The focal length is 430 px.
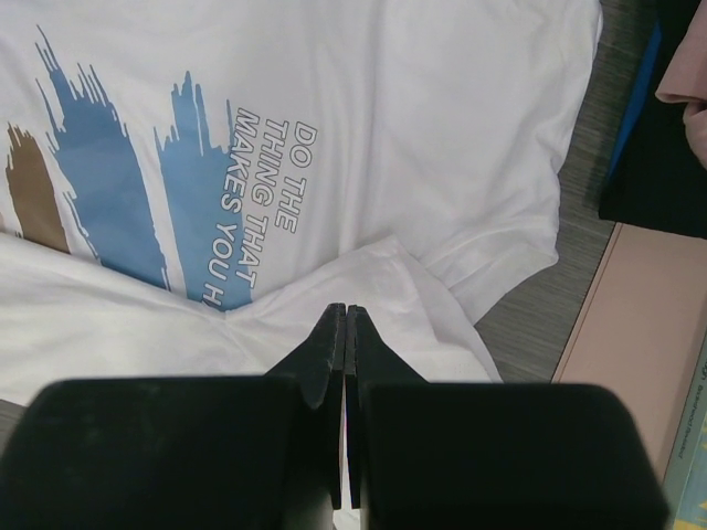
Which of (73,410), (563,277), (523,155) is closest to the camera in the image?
(73,410)

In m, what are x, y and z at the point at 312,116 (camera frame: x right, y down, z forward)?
(-0.024, -0.083, 0.243)

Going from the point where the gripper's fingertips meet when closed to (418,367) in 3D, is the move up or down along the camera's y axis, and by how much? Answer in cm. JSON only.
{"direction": "down", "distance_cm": 4.0}

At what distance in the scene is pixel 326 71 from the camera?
0.239 m

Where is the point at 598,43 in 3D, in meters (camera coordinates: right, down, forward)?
(0.125, -0.113, 0.219)

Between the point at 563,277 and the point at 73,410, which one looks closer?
the point at 73,410

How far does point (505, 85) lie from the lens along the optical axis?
23.7 cm

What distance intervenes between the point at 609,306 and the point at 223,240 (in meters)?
0.231

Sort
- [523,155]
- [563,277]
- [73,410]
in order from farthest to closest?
[563,277] → [523,155] → [73,410]

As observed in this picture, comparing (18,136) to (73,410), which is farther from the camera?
(18,136)

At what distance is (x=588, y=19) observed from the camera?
0.215m

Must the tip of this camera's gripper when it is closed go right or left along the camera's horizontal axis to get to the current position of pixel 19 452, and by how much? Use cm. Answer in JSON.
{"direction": "left", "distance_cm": 2.2}

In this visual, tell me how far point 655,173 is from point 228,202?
0.743 ft

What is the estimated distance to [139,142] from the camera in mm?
247

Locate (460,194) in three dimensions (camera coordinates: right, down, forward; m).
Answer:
(0.060, -0.040, 0.246)

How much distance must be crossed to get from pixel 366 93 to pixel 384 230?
7.7cm

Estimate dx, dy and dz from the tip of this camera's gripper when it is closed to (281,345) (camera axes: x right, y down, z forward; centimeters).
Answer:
(-3.9, 2.8, 9.6)

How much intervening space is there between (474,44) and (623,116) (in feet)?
0.307

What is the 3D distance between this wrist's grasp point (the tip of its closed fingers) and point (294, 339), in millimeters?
102

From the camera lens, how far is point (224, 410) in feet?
0.109

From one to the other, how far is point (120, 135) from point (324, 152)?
0.118m

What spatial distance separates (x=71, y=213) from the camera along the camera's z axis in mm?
253

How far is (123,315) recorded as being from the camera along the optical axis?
0.255 meters

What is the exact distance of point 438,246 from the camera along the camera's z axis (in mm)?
250

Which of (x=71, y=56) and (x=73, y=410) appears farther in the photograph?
(x=71, y=56)

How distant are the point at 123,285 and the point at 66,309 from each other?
4.0 centimetres

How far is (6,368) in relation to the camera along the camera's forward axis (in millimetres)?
265
